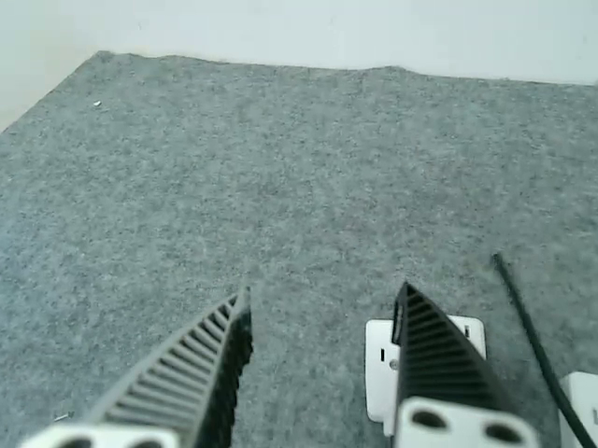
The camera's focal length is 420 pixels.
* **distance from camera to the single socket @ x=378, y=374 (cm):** 21.0
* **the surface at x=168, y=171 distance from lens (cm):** 35.8
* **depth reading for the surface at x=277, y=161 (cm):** 34.9
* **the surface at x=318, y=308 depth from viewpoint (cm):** 25.7
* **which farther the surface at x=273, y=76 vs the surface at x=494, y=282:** surface at x=273, y=76
